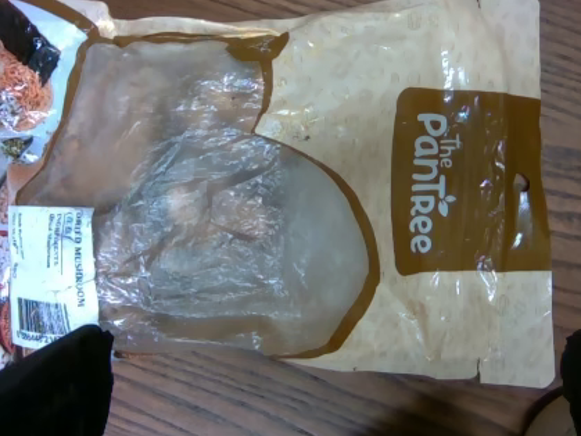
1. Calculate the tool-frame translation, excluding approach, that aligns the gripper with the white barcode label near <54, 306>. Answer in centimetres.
9.9 to the left, 2.8 down
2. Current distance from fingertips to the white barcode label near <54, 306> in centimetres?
11.4
